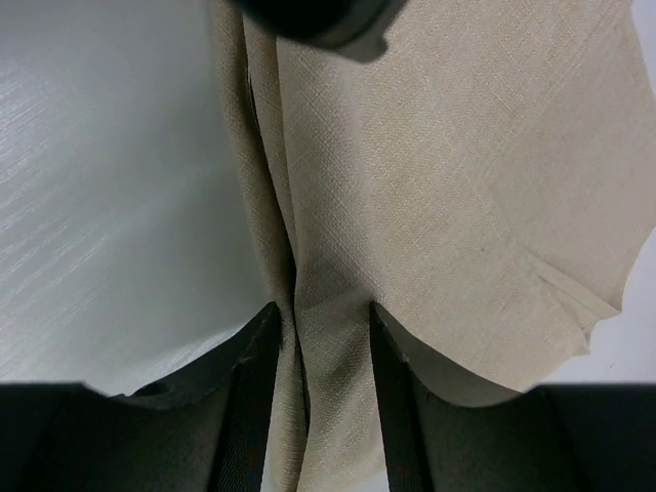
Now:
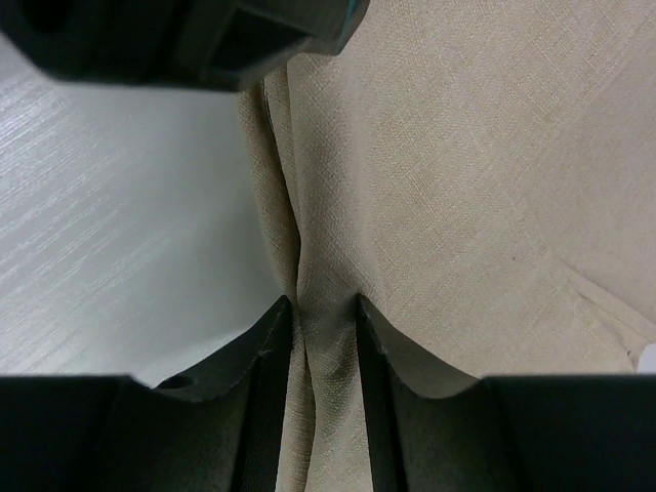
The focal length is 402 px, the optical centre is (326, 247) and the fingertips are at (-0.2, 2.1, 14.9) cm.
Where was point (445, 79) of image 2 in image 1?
[419, 82]
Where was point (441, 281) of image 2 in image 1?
[417, 275]
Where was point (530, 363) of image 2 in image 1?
[498, 346]
